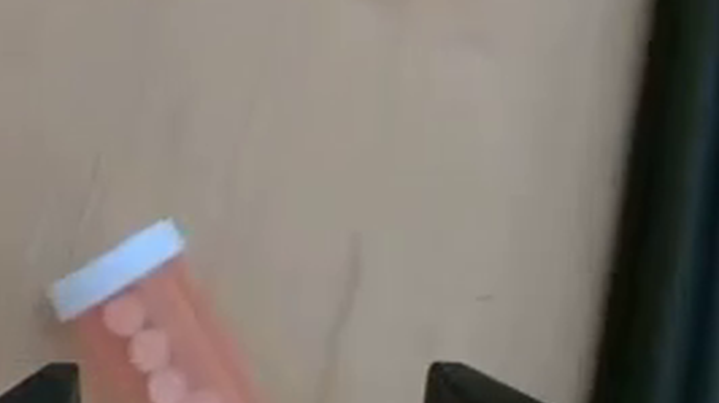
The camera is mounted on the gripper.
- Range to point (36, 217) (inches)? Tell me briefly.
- The camera is 6.6 inches from point (36, 217).
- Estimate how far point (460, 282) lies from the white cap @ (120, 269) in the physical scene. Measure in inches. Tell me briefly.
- That's roughly 3.5 inches.
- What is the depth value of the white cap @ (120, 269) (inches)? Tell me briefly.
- The depth is 5.8 inches.
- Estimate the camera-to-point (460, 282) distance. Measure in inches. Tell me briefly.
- 8.3 inches from the camera.
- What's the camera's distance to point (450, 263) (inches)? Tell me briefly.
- It's roughly 8.3 inches from the lens.
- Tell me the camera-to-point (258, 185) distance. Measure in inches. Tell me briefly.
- Roughly 7.6 inches.
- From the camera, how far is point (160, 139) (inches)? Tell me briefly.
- Somewhere near 7.2 inches.
